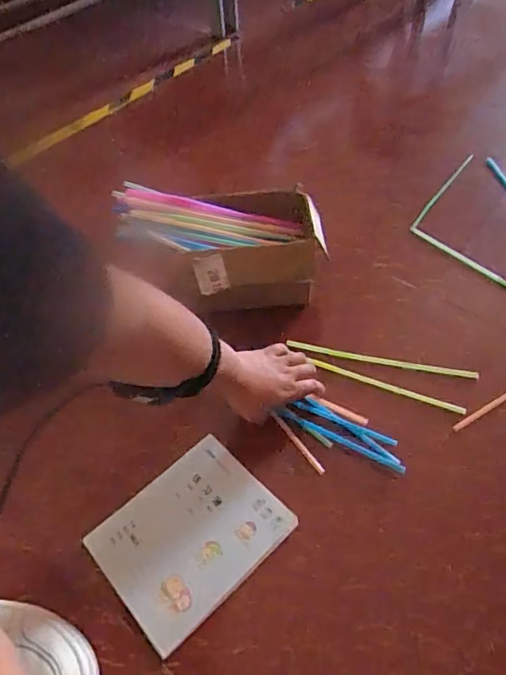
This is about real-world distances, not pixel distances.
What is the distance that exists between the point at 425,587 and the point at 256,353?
0.308 m

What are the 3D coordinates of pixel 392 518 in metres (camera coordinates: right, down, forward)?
(0.156, 0.202, 0.549)

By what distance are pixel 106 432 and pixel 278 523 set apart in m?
0.233

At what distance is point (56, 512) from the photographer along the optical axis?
0.554m

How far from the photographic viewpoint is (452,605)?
49.3 cm

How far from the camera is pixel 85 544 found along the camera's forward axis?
0.540m

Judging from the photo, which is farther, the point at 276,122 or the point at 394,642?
the point at 276,122

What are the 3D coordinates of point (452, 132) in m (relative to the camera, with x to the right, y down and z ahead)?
(0.413, -0.424, 1.020)

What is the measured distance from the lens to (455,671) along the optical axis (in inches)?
18.17

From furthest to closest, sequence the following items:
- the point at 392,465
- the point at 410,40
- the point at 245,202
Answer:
the point at 410,40, the point at 245,202, the point at 392,465

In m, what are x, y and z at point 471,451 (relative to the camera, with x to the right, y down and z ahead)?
(0.265, 0.139, 0.597)

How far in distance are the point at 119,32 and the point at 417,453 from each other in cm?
141.1

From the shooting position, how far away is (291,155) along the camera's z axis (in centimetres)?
154.0

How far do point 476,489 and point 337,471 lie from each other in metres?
0.161

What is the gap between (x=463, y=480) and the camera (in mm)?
577

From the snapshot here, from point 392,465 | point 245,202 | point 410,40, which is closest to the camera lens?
point 392,465

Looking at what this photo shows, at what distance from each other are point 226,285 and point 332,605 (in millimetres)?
390

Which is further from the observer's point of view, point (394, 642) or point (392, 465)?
point (392, 465)

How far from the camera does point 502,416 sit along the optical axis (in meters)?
0.622

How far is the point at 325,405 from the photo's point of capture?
626 millimetres

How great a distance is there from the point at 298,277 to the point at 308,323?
0.092 m

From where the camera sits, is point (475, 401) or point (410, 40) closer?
point (475, 401)

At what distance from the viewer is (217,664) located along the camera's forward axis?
47.1 cm
